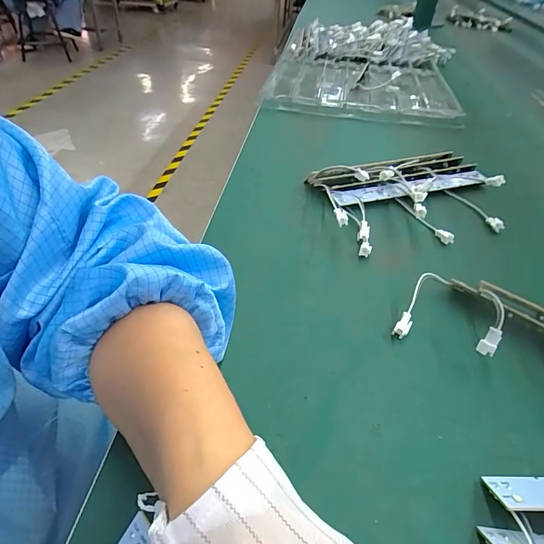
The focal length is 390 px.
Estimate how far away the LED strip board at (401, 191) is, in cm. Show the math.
Opposite edges: (334, 200), (483, 175)
Physical span ≈ 17.1 cm
Apparent span = √((483 - 334)² + (200 - 175)²) = 151 px
Depth = focal length · physical span / apparent span = 390 · 17.1 / 151 = 44.2 cm
